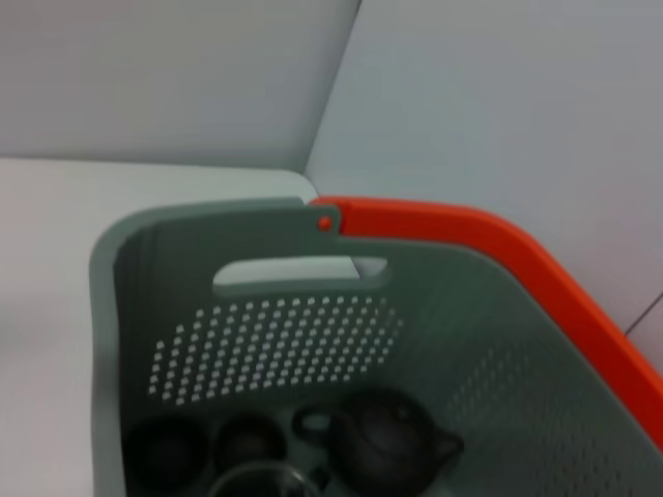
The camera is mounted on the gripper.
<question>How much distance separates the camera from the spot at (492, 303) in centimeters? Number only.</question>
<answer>39.4</answer>
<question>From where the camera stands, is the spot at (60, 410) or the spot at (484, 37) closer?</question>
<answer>spot at (60, 410)</answer>
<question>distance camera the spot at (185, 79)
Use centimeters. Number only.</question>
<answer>58.2</answer>
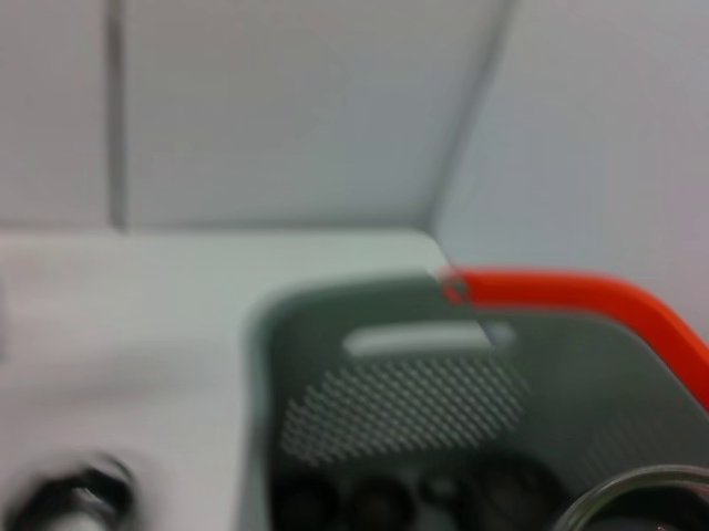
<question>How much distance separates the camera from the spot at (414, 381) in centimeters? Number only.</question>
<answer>43.1</answer>
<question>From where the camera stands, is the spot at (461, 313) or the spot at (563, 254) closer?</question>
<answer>spot at (461, 313)</answer>
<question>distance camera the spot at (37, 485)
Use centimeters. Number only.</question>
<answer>43.8</answer>
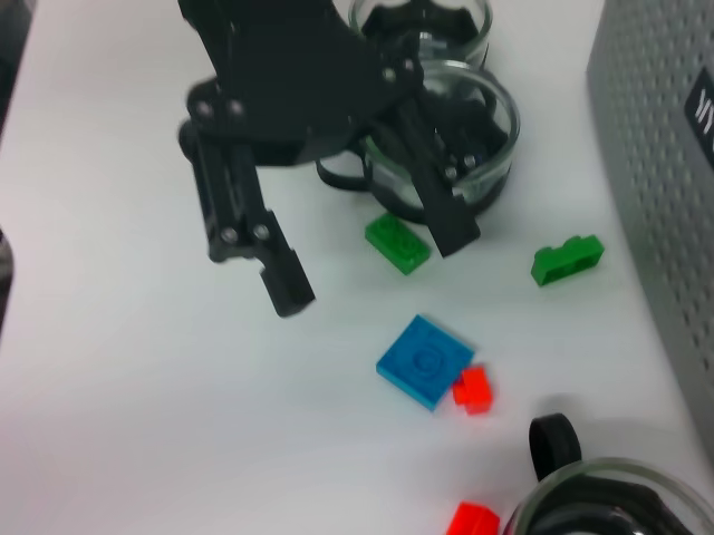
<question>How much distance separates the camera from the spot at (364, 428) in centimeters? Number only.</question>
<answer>29.2</answer>
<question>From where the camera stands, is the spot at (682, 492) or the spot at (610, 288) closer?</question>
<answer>spot at (682, 492)</answer>
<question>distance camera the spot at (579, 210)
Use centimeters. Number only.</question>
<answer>34.8</answer>
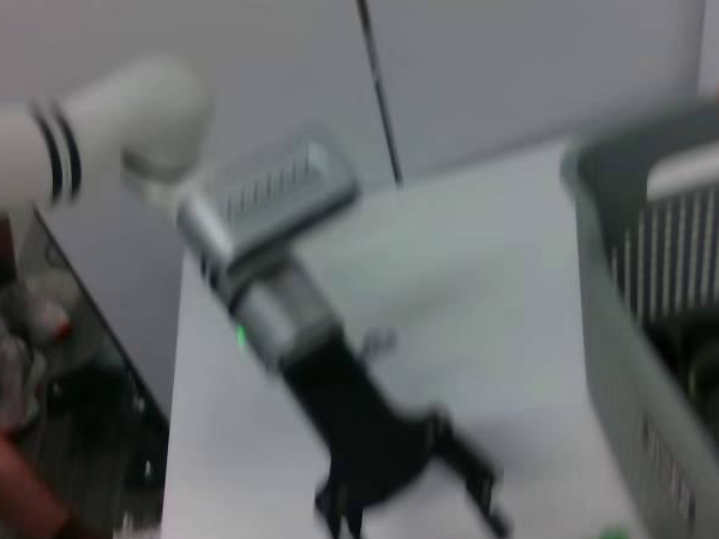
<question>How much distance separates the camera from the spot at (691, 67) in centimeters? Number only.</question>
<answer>80.0</answer>
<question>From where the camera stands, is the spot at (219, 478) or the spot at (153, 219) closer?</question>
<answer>spot at (219, 478)</answer>
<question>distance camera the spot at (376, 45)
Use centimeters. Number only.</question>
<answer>72.0</answer>
